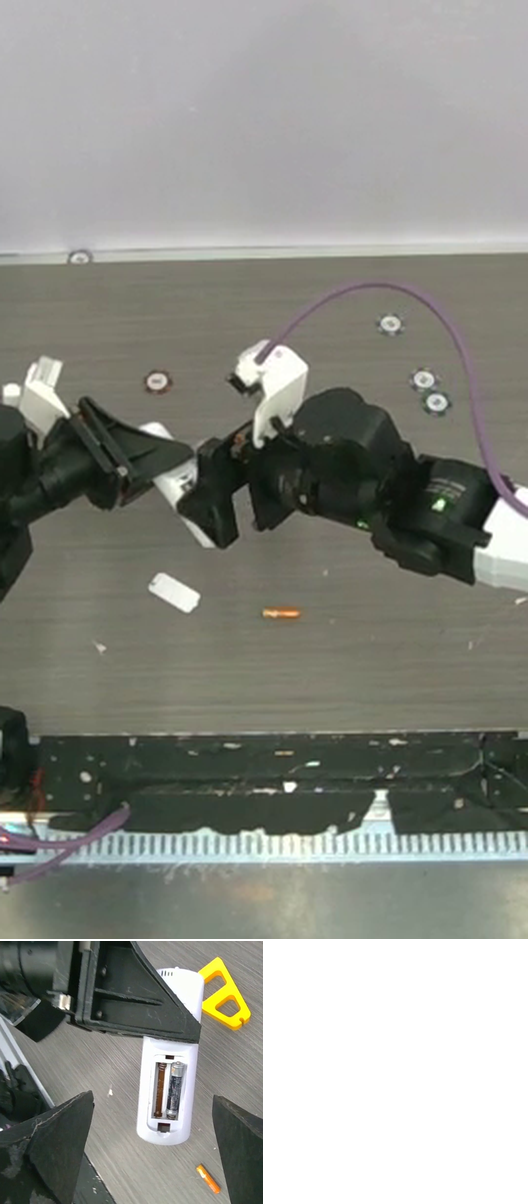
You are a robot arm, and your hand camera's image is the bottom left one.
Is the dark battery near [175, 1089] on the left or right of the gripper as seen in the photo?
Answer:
Right
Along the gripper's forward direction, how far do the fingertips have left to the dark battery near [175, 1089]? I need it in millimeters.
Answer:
27 mm
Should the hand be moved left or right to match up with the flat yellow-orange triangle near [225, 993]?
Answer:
Right
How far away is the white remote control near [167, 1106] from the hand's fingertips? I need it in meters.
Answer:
0.041 m
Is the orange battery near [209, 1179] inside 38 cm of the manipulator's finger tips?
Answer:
Yes
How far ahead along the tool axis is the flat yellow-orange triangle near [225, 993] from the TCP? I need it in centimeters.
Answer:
26.5 cm
